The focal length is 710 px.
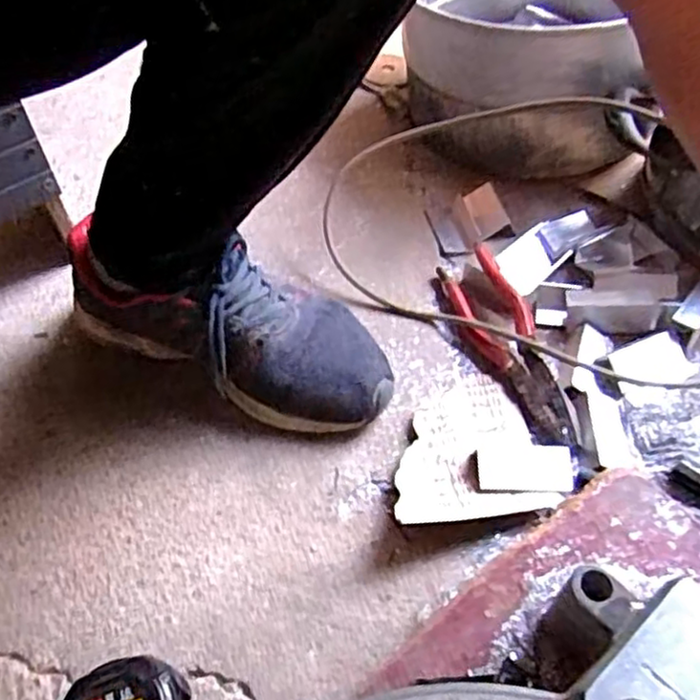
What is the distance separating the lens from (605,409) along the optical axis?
537 mm

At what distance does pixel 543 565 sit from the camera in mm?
429

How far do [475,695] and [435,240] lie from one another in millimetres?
417

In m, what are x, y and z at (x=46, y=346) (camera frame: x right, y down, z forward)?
(-0.261, -0.003, 0.610)

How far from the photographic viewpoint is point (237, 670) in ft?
1.42

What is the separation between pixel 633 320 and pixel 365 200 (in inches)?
11.15

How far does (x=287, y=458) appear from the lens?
0.52 metres

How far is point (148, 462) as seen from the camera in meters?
0.53

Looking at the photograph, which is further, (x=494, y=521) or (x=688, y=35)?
(x=494, y=521)

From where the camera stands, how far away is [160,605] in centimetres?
46.2

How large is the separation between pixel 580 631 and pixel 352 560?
164 millimetres

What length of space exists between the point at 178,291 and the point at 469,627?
29.0 cm

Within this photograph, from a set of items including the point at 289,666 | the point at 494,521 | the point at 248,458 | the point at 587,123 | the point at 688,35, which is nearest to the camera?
the point at 688,35

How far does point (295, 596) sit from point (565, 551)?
0.569 feet

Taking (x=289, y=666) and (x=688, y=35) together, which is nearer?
(x=688, y=35)

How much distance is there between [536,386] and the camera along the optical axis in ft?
1.75

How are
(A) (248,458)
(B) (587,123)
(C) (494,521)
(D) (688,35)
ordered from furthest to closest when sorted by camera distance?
(B) (587,123) → (A) (248,458) → (C) (494,521) → (D) (688,35)

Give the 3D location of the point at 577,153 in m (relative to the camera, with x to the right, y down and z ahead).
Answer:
(0.217, -0.188, 0.679)

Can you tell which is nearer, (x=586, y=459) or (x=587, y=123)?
(x=586, y=459)

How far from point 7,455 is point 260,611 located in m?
0.24

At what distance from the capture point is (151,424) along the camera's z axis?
0.55 meters

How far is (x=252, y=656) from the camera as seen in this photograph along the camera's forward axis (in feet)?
1.44

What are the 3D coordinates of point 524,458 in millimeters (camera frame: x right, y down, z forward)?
(124, 77, 502)
